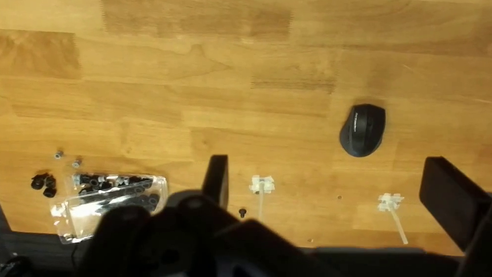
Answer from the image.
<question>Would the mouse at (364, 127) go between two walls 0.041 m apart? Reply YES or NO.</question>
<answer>NO</answer>
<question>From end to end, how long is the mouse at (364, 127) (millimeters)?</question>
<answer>Around 93 mm, longest side.</answer>
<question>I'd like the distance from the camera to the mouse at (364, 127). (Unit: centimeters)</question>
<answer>I'd say 59 cm.</answer>
